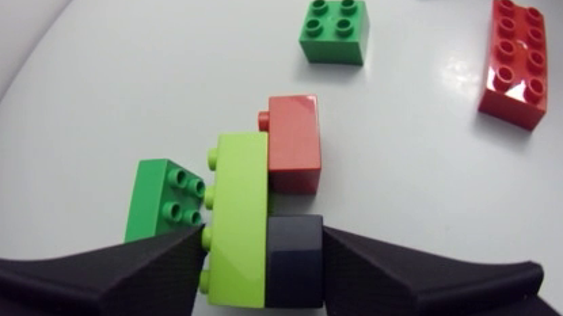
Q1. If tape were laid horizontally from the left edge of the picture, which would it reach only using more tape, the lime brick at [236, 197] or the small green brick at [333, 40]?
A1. the small green brick

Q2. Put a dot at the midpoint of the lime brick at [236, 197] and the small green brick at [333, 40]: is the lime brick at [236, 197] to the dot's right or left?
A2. left

